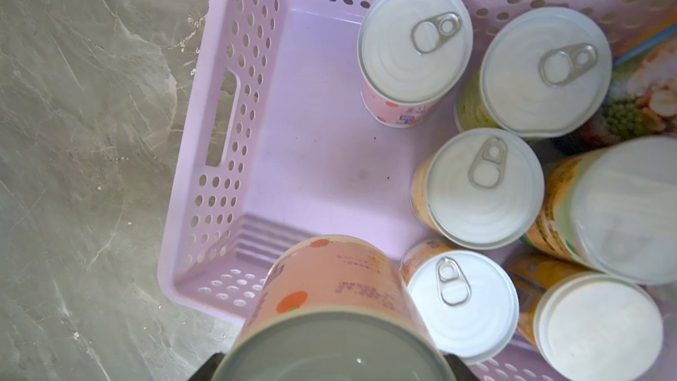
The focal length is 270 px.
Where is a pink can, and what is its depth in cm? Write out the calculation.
Position in the image: (415, 34)
Edge pixels: (366, 15), (452, 87)
Size in the image = √((452 − 366)² + (87 − 15)²) = 112 px
Physical size ≈ 7.7 cm
Depth = focal length × physical size / size in the image = 270 × 7.7 / 112 = 18.6 cm
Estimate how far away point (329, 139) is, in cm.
25.4
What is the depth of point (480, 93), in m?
0.181
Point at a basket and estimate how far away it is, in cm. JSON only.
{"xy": [312, 171], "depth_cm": 25.8}
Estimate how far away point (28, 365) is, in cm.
32.0
